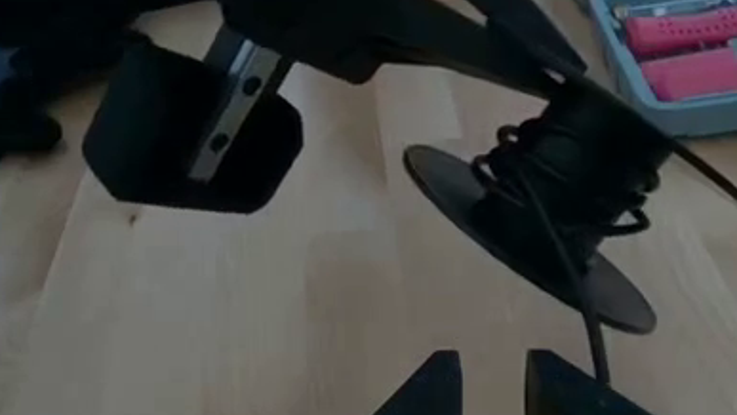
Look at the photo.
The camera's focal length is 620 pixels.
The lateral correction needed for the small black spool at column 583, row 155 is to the right.
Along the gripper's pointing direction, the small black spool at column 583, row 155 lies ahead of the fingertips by 0.035m.
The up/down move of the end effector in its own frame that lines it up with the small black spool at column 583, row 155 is 0.033m up.
